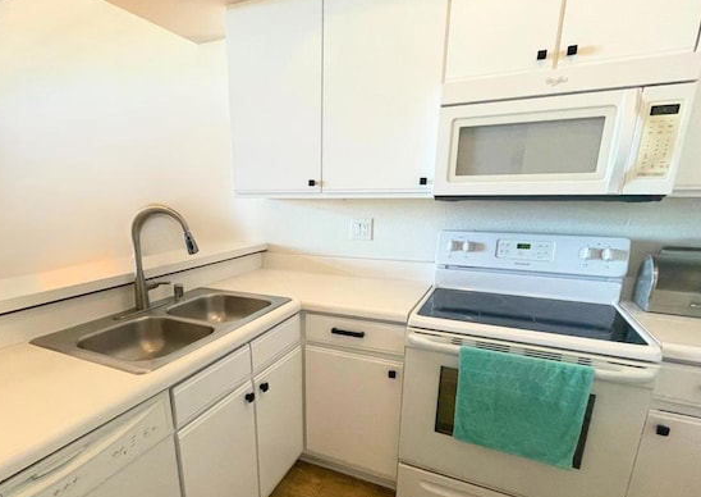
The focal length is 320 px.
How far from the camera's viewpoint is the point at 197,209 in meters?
2.27

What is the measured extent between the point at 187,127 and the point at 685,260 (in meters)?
2.71

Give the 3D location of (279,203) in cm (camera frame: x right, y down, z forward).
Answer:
(-44, -28, 204)

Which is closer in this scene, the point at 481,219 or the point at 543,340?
the point at 543,340

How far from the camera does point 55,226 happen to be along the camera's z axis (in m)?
2.40

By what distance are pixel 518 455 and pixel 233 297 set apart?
51.8 inches

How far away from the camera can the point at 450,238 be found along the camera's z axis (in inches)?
61.7

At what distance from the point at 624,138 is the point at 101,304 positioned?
6.28 ft

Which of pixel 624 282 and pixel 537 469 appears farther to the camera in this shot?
pixel 624 282

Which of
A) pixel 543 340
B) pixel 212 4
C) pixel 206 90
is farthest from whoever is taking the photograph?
pixel 206 90

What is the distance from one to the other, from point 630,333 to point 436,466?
86cm

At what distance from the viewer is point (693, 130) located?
1.09 metres

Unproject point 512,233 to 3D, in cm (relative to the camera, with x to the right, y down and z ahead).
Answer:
(74, -7, 148)

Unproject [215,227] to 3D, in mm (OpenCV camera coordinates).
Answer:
(-930, -142, 2250)

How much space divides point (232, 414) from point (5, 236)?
2543mm

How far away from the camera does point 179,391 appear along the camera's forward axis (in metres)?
0.91

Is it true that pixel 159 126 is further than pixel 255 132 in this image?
Yes

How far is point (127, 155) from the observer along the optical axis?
2.36 m

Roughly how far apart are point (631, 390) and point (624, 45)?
1.10m

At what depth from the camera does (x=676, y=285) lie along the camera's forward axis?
49.8 inches

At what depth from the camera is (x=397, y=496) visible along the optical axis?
1.39 meters

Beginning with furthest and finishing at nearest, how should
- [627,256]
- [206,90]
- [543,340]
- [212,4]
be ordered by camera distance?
[206,90], [212,4], [627,256], [543,340]

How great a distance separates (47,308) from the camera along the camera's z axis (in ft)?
3.54
